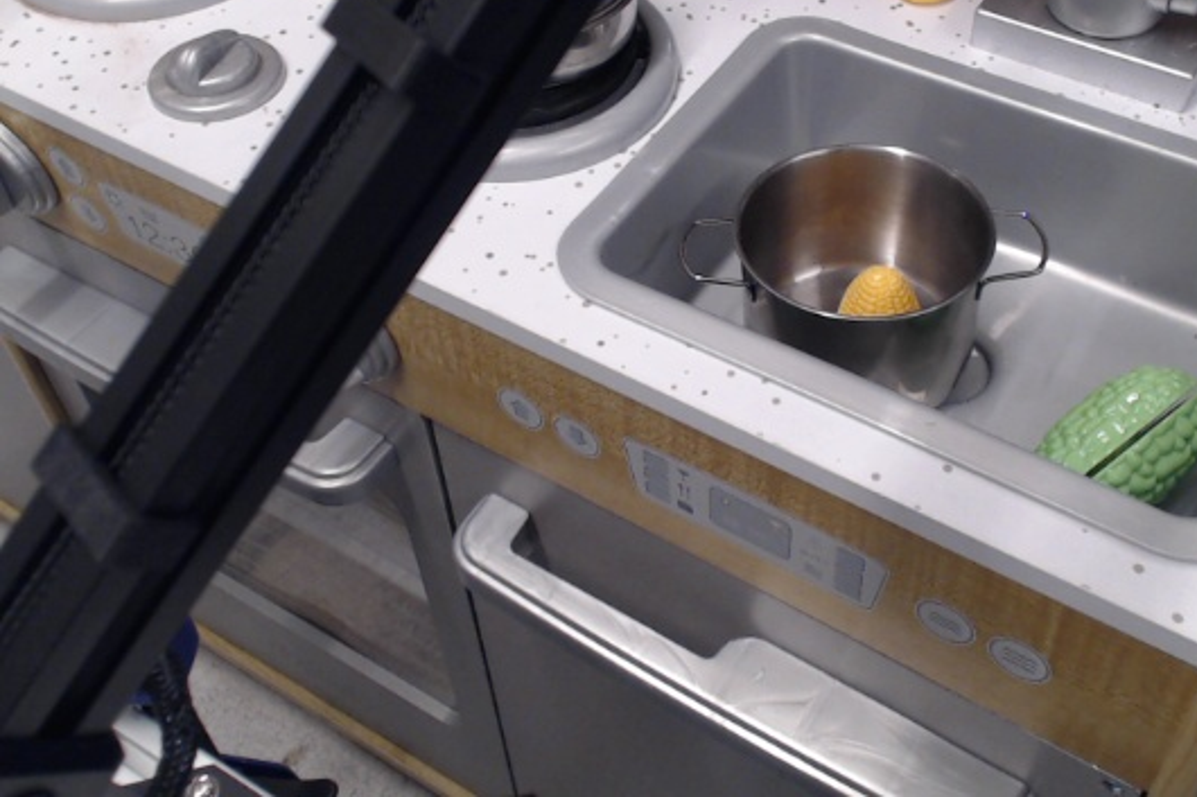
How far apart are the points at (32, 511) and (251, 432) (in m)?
0.034
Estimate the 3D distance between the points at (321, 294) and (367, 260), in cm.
0.8
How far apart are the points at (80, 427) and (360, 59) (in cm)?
6.6
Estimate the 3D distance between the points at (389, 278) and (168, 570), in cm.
5.1
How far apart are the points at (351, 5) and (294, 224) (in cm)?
3.1
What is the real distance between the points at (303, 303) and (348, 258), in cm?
0.8
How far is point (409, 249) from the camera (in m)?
0.193
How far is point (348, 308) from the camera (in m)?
0.191
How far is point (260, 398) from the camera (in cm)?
18.8
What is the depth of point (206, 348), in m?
0.185
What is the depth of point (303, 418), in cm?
19.6
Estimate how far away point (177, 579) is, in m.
0.195
